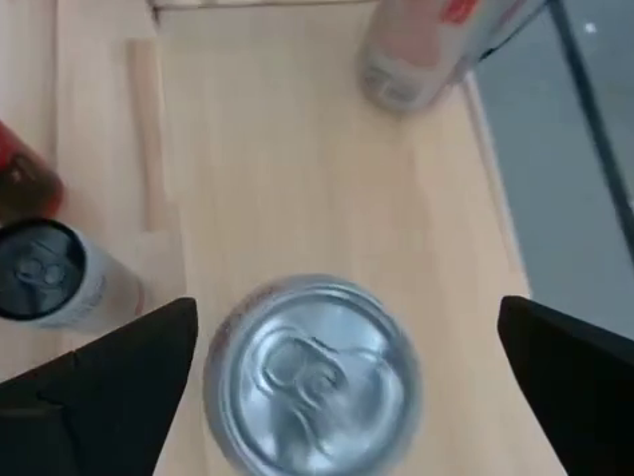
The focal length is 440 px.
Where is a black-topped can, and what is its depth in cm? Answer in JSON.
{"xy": [52, 284], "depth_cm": 22.2}
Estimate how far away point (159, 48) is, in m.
0.274
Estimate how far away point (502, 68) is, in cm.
153.2
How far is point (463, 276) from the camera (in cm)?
26.2
